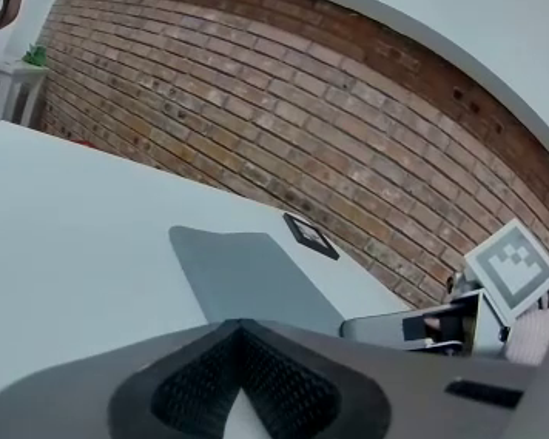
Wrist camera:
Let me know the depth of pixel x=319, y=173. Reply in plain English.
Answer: Its depth is about 738 mm.
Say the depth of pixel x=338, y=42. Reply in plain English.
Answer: Somewhere near 646 mm.
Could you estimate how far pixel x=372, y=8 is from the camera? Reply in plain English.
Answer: 528 mm.
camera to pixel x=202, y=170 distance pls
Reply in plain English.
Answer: That's 791 mm.
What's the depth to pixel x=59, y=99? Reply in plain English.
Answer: Its depth is about 841 mm.
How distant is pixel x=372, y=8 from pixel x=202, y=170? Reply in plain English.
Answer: Around 769 mm, point to point.
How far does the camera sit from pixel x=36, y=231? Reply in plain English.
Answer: Close to 131 mm.
